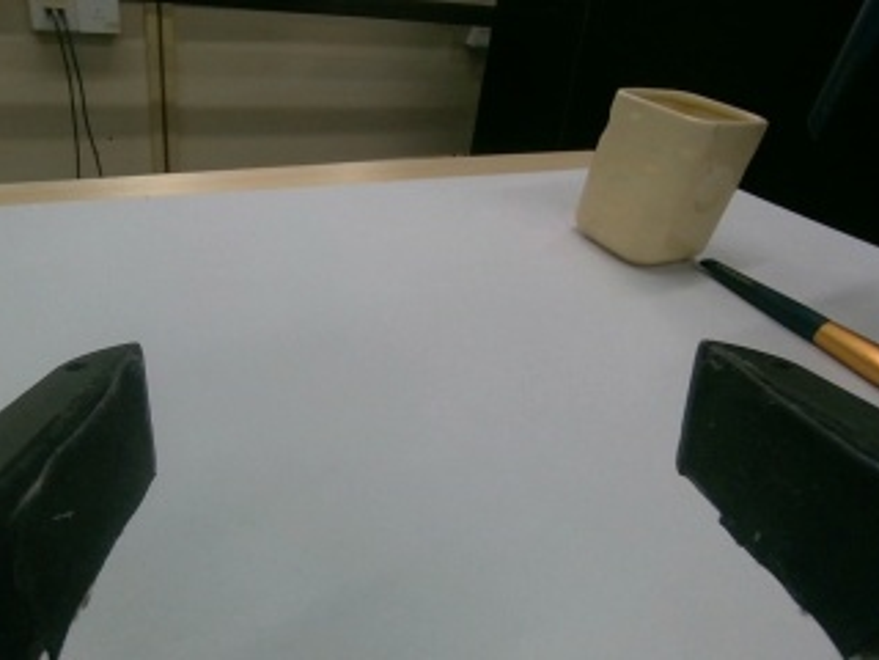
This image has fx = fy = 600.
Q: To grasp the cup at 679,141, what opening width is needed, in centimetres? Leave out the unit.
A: 9.5
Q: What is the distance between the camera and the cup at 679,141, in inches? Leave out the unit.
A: 15.3
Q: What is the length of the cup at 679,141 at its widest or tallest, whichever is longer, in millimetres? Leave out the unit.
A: 139
